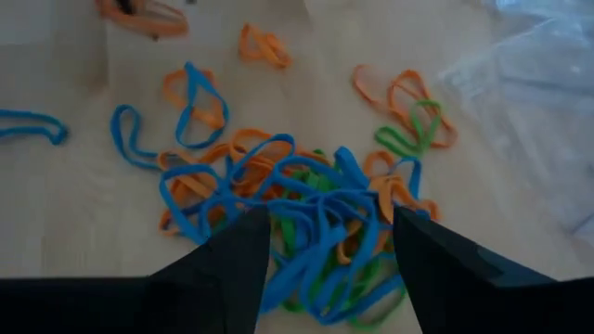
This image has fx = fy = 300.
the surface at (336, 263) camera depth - 17.5 centimeters
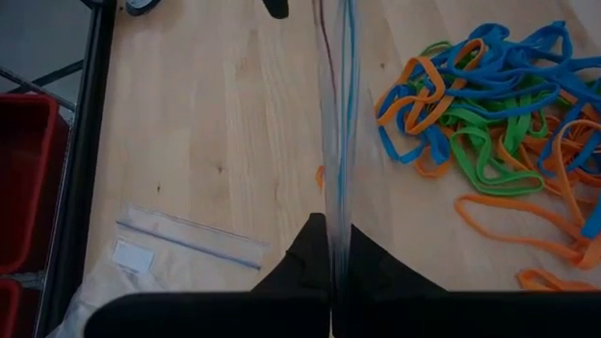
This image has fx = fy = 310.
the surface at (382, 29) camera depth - 28.6 centimeters
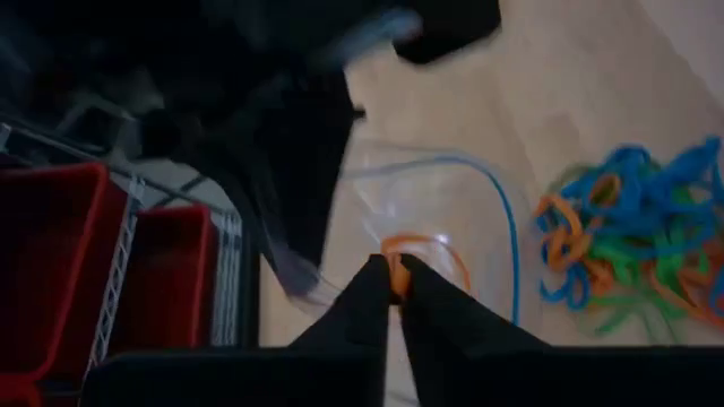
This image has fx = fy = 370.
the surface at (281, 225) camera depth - 14.5 centimeters
